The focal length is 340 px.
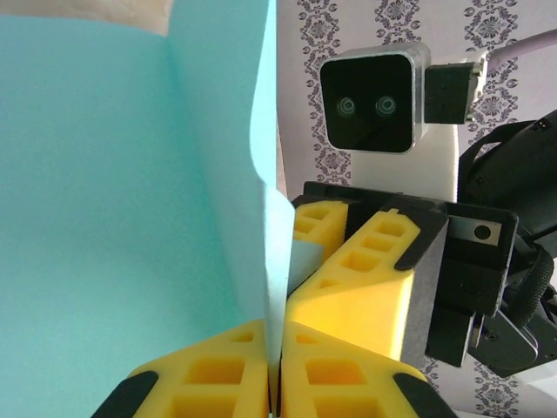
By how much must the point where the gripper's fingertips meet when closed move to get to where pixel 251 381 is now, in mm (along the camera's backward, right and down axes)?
(33, -5, -4)

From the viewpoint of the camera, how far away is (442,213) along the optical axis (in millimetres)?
130

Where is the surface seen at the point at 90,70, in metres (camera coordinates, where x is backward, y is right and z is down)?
(-0.212, -0.114, -0.088)

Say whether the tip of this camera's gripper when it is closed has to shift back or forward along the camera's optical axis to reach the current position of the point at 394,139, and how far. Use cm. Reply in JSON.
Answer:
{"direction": "forward", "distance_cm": 5.0}

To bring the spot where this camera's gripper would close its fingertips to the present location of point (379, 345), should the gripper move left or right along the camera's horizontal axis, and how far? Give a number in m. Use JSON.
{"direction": "right", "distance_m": 0.031}

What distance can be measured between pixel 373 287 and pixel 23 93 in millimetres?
210

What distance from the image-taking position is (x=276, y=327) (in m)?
0.07

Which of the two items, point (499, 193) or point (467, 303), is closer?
point (467, 303)

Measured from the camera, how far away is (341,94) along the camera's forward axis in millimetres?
150

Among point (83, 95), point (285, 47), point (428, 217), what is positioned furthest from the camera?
point (285, 47)

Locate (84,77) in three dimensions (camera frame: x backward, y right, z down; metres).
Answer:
(-0.209, -0.116, -0.083)

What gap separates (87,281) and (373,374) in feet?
0.60

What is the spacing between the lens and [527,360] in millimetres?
201

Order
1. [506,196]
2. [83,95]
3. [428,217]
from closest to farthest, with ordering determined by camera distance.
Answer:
[428,217] → [506,196] → [83,95]

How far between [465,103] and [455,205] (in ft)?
0.14

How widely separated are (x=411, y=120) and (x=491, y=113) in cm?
51.9

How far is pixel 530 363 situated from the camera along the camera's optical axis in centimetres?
20.3

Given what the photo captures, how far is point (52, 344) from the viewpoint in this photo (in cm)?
18.7

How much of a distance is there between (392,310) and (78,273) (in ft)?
0.58

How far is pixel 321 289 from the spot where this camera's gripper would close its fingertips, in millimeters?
18

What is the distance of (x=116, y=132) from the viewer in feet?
0.70

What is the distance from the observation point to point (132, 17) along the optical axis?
0.28 m

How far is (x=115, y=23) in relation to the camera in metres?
0.26

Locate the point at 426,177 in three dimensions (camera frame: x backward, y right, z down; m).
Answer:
(-0.150, 0.067, -0.015)

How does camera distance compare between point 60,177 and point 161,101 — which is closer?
point 60,177

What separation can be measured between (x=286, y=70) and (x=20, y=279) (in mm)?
577
